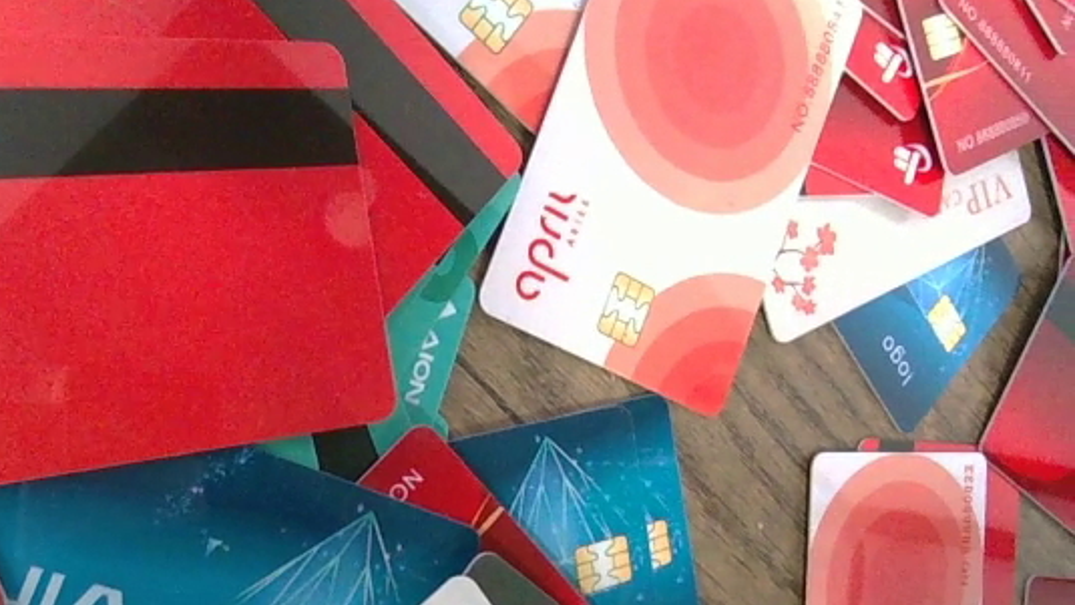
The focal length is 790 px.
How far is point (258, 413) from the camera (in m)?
0.106
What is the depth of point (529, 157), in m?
0.129
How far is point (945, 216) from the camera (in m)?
0.169
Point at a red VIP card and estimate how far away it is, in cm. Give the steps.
Pixel: (59, 274)
Opposite edges: (82, 38), (92, 466)
Apparent span = sqrt((92 - 82)**2 + (466 - 38)**2) = 428 px
True span ~ 5.4 cm
Distance = focal length * true span / apparent span = 790 * 5.4 / 428 = 10.0 cm
